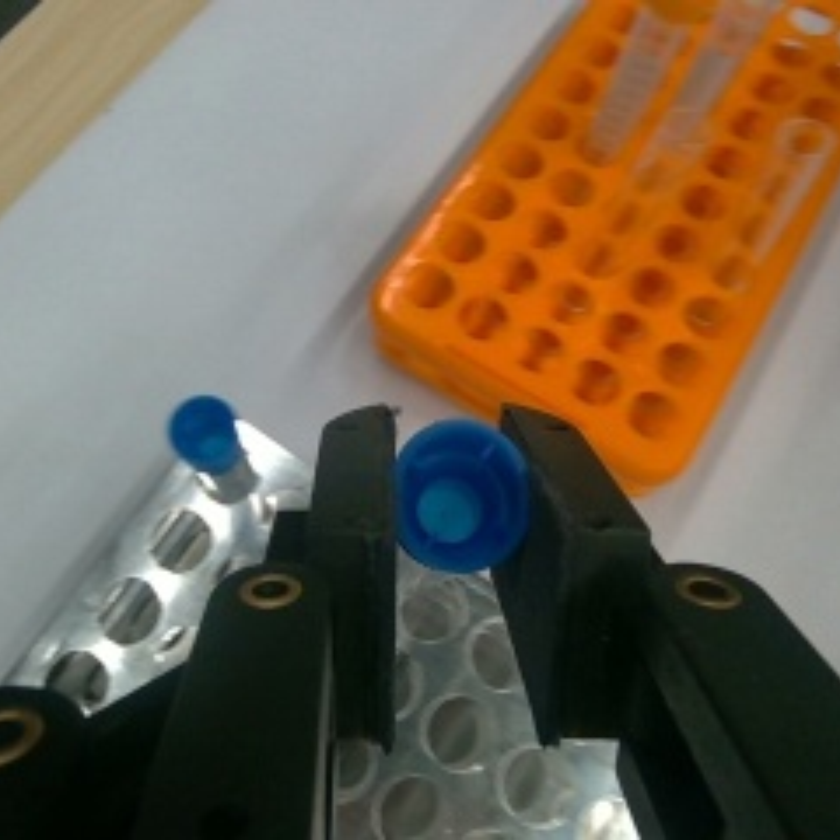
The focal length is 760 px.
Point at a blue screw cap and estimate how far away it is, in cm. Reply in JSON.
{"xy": [460, 463], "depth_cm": 9.1}
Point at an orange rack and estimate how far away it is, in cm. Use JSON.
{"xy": [579, 288], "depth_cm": 27.6}
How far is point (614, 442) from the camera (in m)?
0.25
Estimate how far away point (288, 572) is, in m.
0.07
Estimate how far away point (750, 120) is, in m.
0.31
